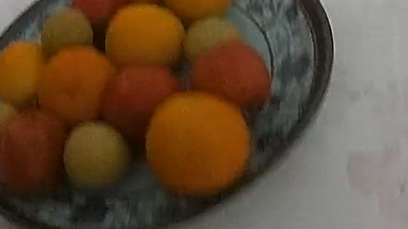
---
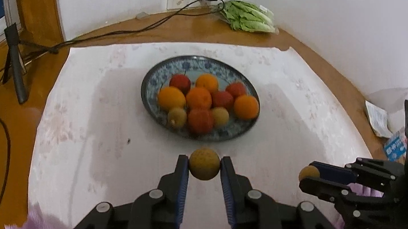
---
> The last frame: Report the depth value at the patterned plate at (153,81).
About 25.3 cm.
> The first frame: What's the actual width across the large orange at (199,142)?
About 3.6 cm.
